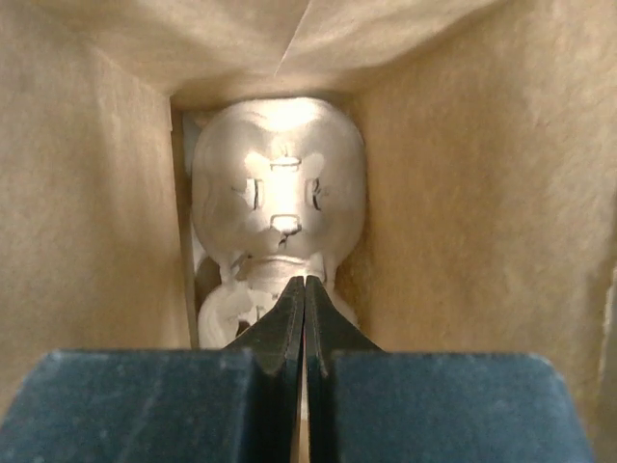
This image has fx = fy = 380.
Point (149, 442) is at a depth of 29 mm.
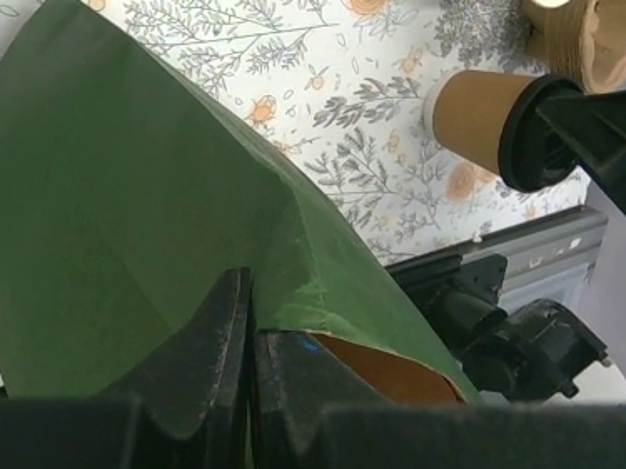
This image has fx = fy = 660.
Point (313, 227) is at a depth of 149 mm.
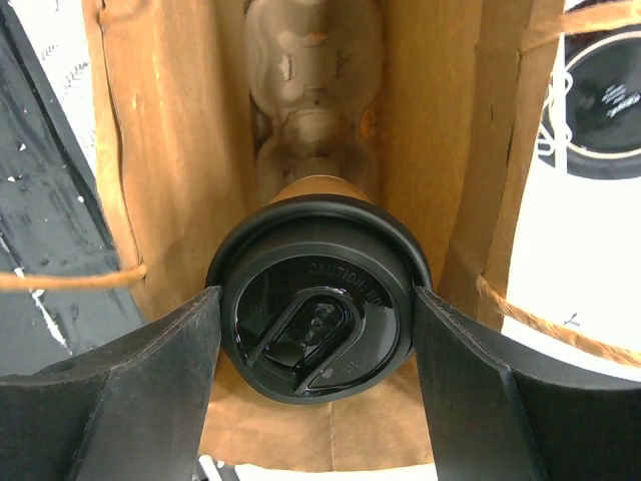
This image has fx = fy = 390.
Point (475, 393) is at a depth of 84 mm.
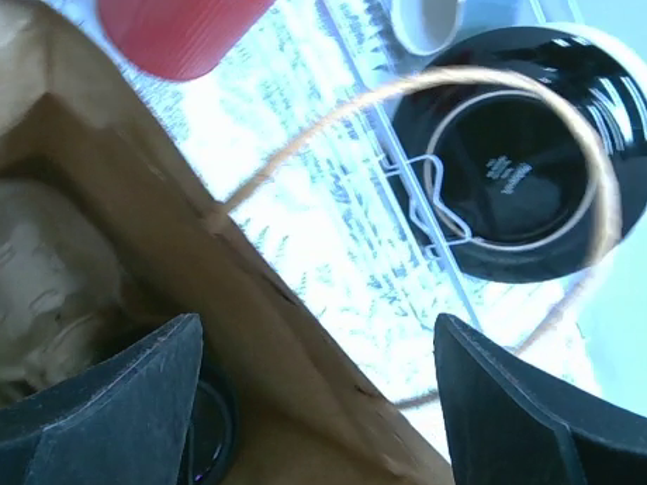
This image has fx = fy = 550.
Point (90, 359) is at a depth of 326 mm.
